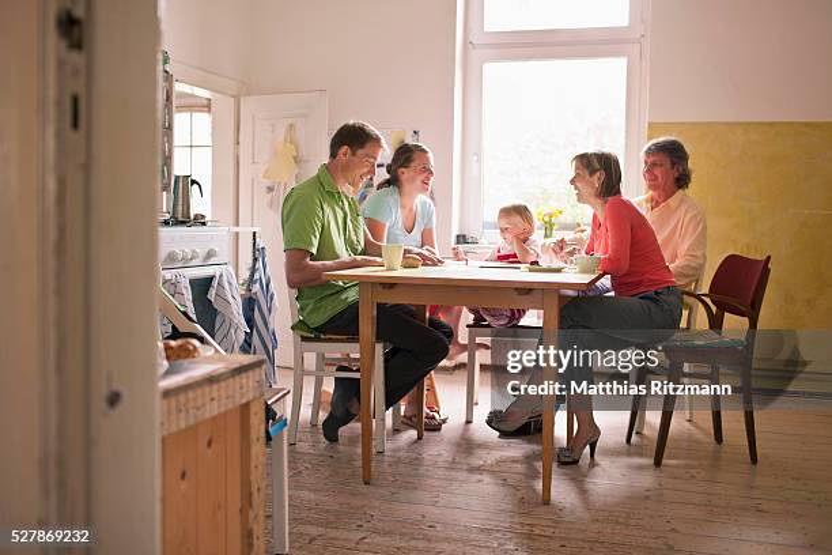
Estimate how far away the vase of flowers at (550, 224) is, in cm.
474.4
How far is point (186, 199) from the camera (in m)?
3.854
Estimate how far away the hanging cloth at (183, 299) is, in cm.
349.0
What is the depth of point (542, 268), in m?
3.094
